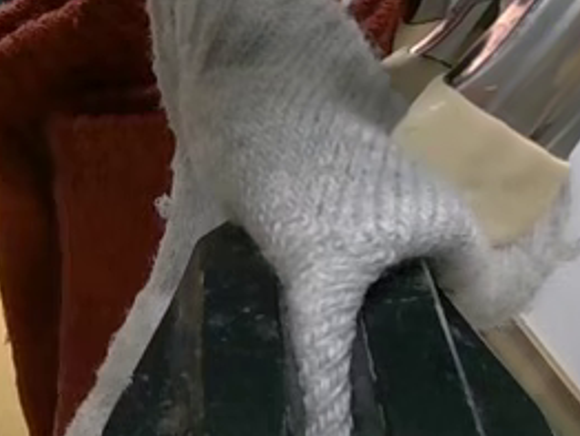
camera to the surface at x=543, y=167 distance pls
A rough figure will do. Tell me briefly.
=> Estimated at 0.09 m.
camera to the surface at x=406, y=127 distance pls
A rough figure will do. Tell me briefly.
=> Estimated at 0.09 m.
camera to the surface at x=218, y=67 distance pls
A rough figure will do. Tell me briefly.
=> Estimated at 0.09 m.
